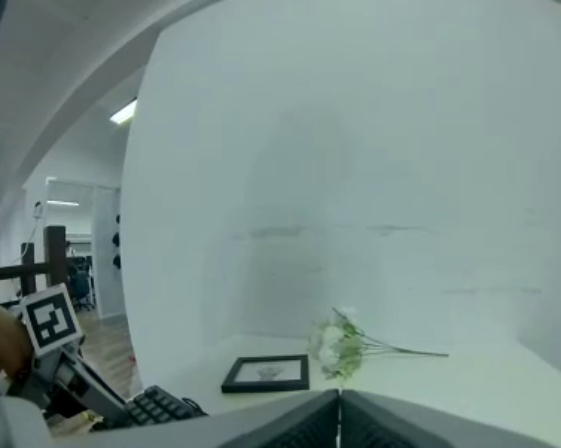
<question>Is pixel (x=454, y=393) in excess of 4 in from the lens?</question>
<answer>yes</answer>
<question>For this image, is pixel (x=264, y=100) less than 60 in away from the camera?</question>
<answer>yes</answer>
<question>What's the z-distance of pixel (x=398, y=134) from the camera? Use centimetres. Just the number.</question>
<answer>51</answer>
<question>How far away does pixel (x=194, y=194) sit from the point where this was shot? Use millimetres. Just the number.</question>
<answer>729</answer>
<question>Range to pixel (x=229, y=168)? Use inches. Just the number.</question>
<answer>27</answer>
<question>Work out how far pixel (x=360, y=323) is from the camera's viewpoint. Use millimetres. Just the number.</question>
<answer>484</answer>
